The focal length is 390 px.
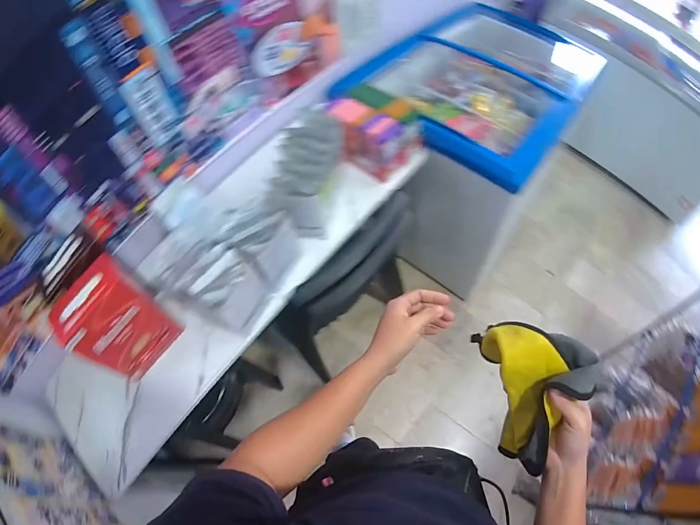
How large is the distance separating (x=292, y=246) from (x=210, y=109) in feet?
1.38

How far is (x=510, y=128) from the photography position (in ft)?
4.11

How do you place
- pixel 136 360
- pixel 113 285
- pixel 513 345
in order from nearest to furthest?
pixel 513 345
pixel 113 285
pixel 136 360

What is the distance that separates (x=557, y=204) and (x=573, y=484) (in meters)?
1.75

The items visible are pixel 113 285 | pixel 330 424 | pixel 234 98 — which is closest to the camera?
pixel 330 424

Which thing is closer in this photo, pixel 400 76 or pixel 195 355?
pixel 195 355

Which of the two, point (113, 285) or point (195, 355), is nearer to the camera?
point (113, 285)

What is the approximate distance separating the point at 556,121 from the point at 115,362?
58.15 inches

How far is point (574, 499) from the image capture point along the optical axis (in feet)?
1.05

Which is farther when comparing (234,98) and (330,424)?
(234,98)

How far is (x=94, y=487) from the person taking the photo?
650 millimetres

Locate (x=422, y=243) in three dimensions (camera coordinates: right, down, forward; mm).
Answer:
(257, -69, 1349)

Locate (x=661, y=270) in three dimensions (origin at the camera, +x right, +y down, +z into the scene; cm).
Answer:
(166.3, -1.6, 156.5)

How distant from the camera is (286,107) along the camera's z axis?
1.04 m

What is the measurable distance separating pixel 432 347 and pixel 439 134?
0.85 metres

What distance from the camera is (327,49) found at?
104.5 centimetres

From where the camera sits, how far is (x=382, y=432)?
1.35 m

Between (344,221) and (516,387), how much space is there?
0.62 m

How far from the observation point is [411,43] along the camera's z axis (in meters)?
1.32

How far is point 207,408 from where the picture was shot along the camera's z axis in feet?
3.20

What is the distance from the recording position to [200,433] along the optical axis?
984mm

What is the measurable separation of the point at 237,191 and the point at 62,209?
0.46 metres

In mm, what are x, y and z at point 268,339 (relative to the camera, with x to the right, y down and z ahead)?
(-298, 278, 1364)
